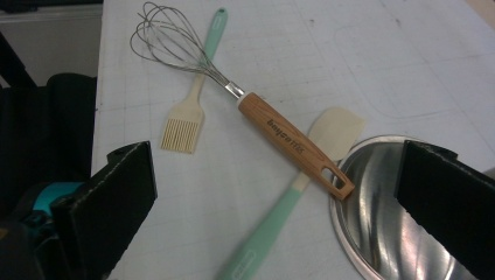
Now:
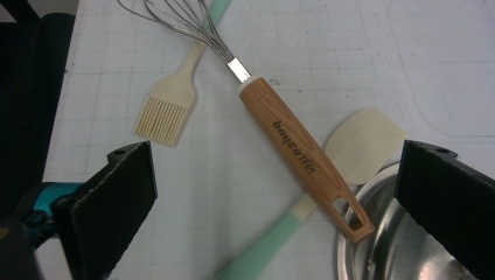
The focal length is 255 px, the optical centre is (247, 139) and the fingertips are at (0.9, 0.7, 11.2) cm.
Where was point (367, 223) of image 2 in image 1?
[348, 182]
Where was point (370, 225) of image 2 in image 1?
[351, 183]
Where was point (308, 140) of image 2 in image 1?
[295, 130]
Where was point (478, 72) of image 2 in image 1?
[406, 73]
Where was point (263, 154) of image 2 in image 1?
[262, 149]
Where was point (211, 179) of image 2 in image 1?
[225, 173]
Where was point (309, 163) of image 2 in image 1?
[299, 146]
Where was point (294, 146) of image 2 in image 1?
[285, 135]
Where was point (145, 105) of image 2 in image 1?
[165, 126]
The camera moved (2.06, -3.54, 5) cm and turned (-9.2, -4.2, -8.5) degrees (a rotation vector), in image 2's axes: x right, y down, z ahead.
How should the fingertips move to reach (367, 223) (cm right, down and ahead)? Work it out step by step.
Match in image 1: (348, 182)
Lens distortion: small
Corrected for the turn = (348, 182) rotated by (9.2, 4.2, 8.5) degrees = (363, 157)
Shift in y = 157 - 223 = -66 px
Pixels from centre = 157 - 139 = 18 px
Depth = (focal length · move down - pixels from centre · move ahead) / shift = (255 · (-3.54) - 18 · 5) / (-66) = (-902.7 - 90) / (-66) = -992.7 / (-66) = 15.0 cm
Right of the camera = (x - centre x) · depth / focal length = (367 - 247) · 15.0 / 255 = 7.1 cm
Down from the camera = (y - centre y) · depth / focal length = (223 - 139) · 15.0 / 255 = 4.9 cm
From the fingertips = (right, down, depth) - fingertips = (7.1, 4.9, 15.0) - (0.9, 0.7, 11.2) = (6.2, 4.2, 3.8) cm
Would closing now pinch that exact spot? no
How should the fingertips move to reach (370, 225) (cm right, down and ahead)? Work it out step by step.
Match in image 1: (351, 183)
Lens distortion: small
Corrected for the turn = (351, 183) rotated by (9.2, 4.2, 8.5) degrees = (366, 159)
Shift in y = 159 - 225 = -66 px
Pixels from centre = 159 - 139 = 20 px
Depth = (focal length · move down - pixels from centre · move ahead) / shift = (255 · (-3.54) - 20 · 5) / (-66) = (-902.7 - 100) / (-66) = -1002.7 / (-66) = 15.2 cm
Right of the camera = (x - centre x) · depth / focal length = (370 - 247) · 15.2 / 255 = 7.3 cm
Down from the camera = (y - centre y) · depth / focal length = (225 - 139) · 15.2 / 255 = 5.1 cm
From the fingertips = (right, down, depth) - fingertips = (7.3, 5.1, 15.2) - (0.9, 0.7, 11.2) = (6.4, 4.4, 4.0) cm
Would closing now pinch that exact spot? no
